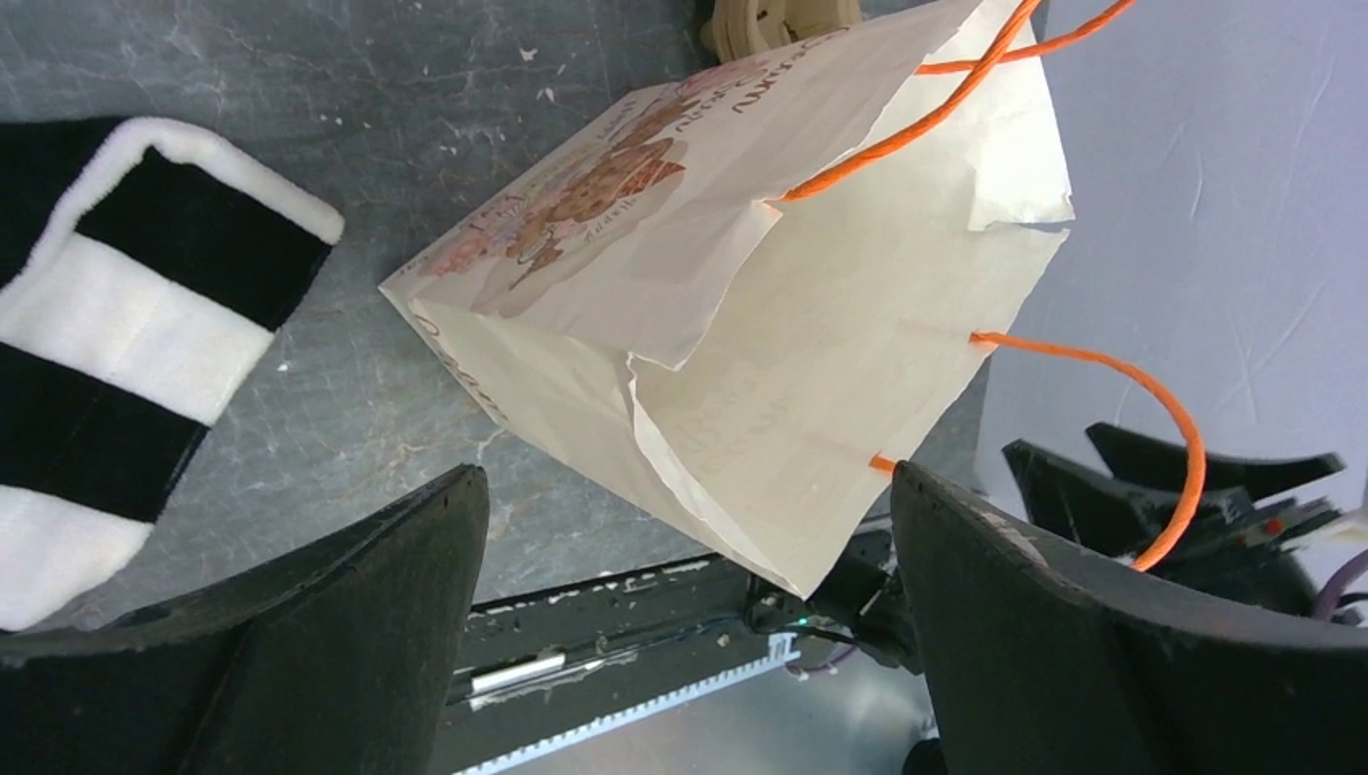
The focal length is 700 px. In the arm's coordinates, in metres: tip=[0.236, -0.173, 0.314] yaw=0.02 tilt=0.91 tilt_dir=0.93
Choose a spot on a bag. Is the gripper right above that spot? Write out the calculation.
Bag: at (738, 378)
Going straight down, the gripper lands at: (345, 336)
Error right in the image ~ 0.148 m
Error up in the image ~ -0.019 m
Image right, in the arm's axes = (cos(yaw), sin(yaw)) = (cos(0.02), sin(0.02)) = (1.000, 0.020)
Image up, in the arm's axes = (-sin(yaw), cos(yaw)) = (-0.020, 1.000)
Move = error right * image right + error up * image up = 0.148 * (1.000, 0.020) + (-0.019) * (-0.020, 1.000) = (0.148, -0.016) m
New position = tip + move = (0.236, -0.173) + (0.148, -0.016) = (0.384, -0.189) m
Length of the move = sqrt(0.148**2 + (-0.016)**2) = 0.149 m
Lined up (within 0.02 m)? 0.149 >= 0.02, so no
